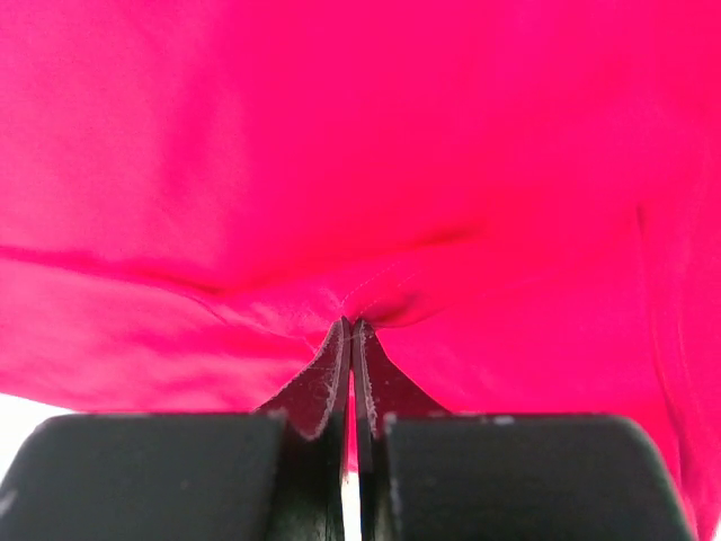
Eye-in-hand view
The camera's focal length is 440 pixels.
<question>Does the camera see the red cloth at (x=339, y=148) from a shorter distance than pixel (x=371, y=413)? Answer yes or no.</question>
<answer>No.</answer>
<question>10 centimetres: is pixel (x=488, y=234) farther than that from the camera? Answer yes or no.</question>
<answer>Yes.</answer>
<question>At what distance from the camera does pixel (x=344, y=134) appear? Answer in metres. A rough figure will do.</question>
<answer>0.19</answer>
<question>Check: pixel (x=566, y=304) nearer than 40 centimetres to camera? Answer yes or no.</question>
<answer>Yes.</answer>
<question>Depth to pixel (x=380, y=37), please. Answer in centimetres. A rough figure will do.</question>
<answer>18</answer>
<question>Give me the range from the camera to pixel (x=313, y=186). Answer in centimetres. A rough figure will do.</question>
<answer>20</answer>
